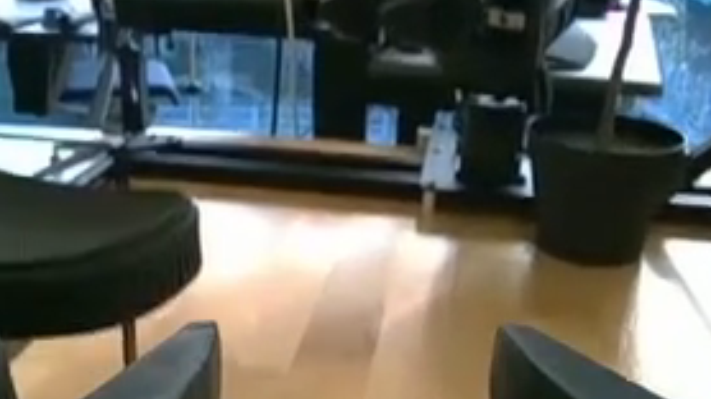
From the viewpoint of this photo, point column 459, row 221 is 749mm away.
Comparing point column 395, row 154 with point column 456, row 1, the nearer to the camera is point column 456, row 1.
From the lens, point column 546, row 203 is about 689mm away.
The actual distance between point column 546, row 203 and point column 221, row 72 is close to 2453mm.
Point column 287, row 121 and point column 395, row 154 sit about 330mm from each other.
